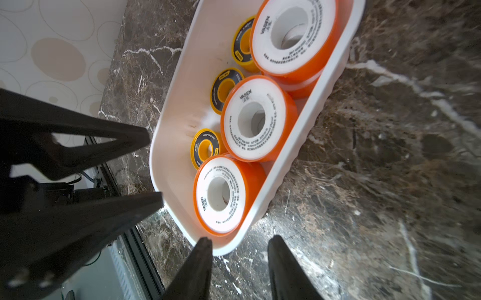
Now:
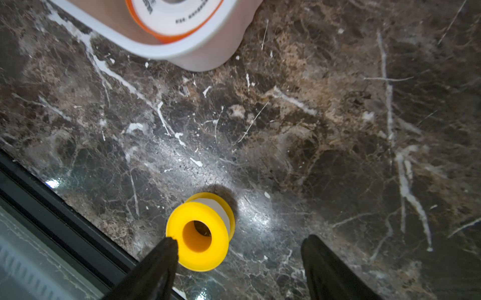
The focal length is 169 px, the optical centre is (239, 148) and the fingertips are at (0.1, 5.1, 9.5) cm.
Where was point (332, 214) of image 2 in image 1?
out of view
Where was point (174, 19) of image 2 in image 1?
[215, 220]
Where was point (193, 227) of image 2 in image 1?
out of view
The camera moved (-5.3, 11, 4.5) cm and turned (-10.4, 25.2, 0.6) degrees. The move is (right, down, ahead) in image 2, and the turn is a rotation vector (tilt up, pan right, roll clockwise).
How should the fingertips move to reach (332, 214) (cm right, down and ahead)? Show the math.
In image 1: out of view, so can't triangulate
Depth ≈ 15.0 cm
Right of the camera ≈ 8.3 cm
Down from the camera ≈ 5.4 cm
From the fingertips = (right, down, depth) − fingertips = (8.3, 5.4, 15.0) − (0.1, 5.1, 9.5) = (8.2, 0.3, 5.5) cm
Would closing now pinch that exact spot? no
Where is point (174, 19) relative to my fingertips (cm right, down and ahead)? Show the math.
In image 1: (215, 220)
Lens distortion: small, but non-square pixels can throw off triangulation
Depth ≈ 10.2 cm
Right of the camera ≈ -3.9 cm
Down from the camera ≈ -7.3 cm
From the fingertips = (right, down, depth) − fingertips = (-3.9, -7.3, 10.2) − (0.1, 5.1, 9.5) = (-4.0, -12.4, 0.7) cm
Would closing now pinch that exact spot? no
